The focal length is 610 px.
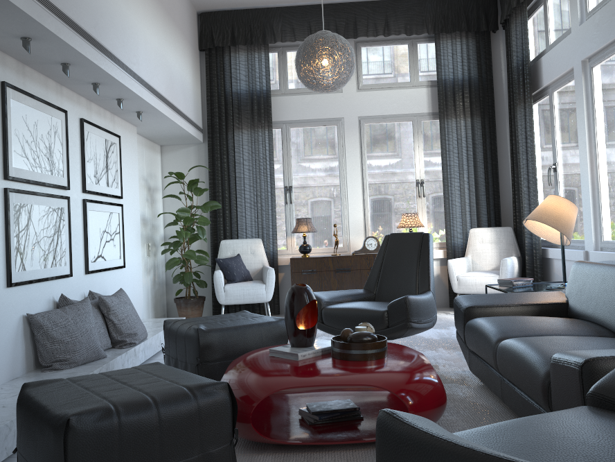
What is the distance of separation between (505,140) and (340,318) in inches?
142

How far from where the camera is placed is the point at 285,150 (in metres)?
6.65

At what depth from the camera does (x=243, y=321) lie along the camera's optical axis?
11.3ft

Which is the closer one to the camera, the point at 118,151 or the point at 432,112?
the point at 118,151

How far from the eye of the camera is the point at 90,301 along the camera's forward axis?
4.04 metres

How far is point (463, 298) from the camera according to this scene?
361 cm

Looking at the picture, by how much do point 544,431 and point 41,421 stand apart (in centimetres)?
138

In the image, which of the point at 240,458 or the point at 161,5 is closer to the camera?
the point at 240,458

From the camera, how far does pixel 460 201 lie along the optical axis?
648 centimetres

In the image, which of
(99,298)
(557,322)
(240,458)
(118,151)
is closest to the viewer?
(240,458)

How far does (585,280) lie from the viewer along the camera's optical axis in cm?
325

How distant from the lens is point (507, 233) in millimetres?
6165

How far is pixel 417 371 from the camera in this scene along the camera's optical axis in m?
2.47

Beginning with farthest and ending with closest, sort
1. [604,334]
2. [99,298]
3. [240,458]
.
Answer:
[99,298], [604,334], [240,458]

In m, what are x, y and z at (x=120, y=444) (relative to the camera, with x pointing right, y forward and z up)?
(-0.53, 1.76, -0.61)

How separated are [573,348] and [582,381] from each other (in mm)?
517

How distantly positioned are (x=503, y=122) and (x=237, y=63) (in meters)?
2.92

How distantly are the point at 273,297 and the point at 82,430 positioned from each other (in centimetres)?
485

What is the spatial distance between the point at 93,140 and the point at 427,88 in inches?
146

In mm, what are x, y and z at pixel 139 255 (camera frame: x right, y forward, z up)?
(-1504, 5473, -220)

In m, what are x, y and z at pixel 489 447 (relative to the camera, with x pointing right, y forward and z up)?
(0.39, 1.34, -0.46)

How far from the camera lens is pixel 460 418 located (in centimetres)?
269

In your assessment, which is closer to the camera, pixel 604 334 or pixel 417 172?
pixel 604 334
